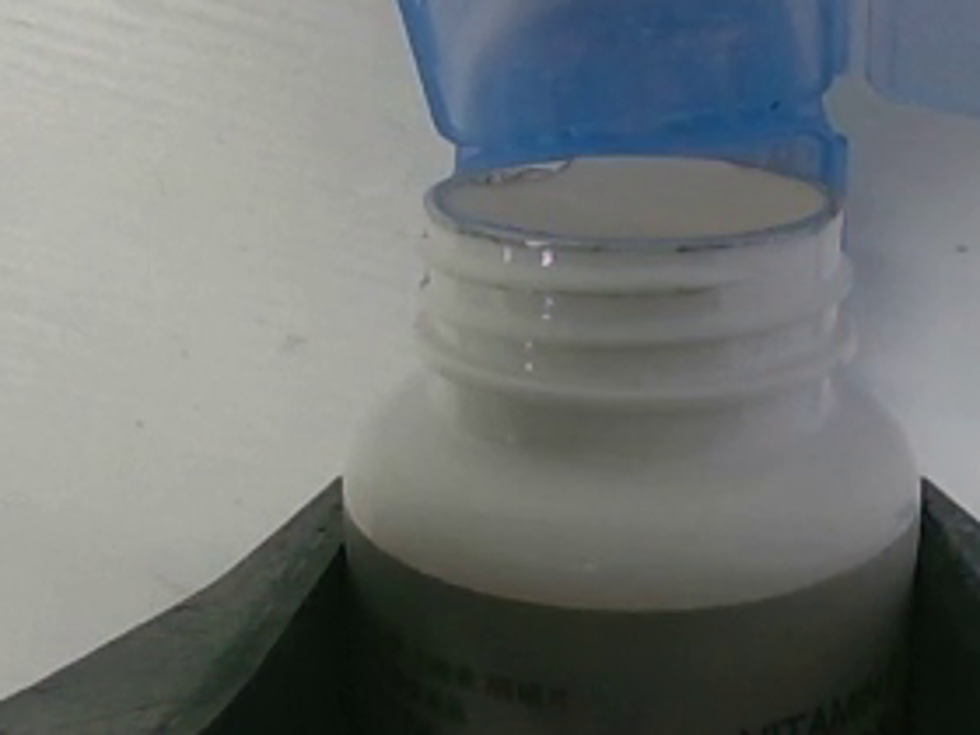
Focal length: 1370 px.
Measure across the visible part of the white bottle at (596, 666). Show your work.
Real size ≈ 4.4 cm
Opposite edges: (358, 666), (897, 666)
Size in the image = 897 − 358 = 539 px
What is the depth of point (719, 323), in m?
0.10
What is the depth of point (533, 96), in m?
0.13
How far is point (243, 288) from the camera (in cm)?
17.8
